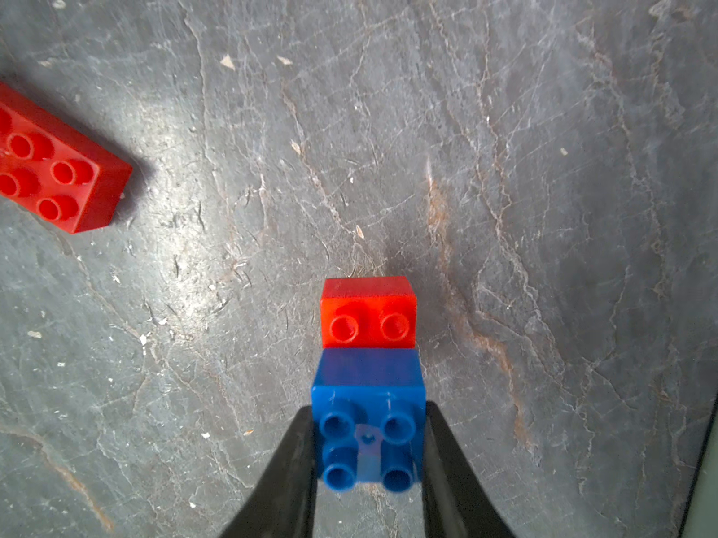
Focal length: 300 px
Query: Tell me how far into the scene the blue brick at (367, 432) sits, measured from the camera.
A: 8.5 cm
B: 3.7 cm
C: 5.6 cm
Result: A
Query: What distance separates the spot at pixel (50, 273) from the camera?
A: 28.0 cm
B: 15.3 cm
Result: B
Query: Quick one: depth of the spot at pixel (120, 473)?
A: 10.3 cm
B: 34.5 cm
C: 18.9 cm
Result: C
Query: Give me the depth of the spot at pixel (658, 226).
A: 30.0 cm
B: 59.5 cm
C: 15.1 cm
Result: C
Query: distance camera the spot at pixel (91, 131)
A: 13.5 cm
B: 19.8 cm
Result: A
